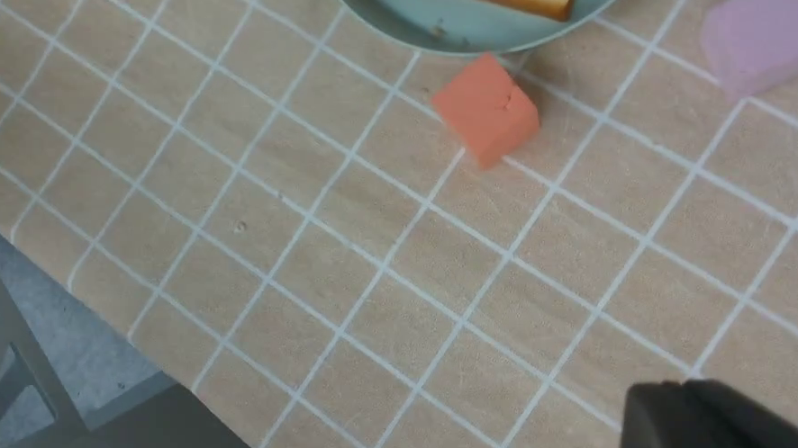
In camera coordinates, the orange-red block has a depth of 38 cm.
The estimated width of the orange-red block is 4 cm.
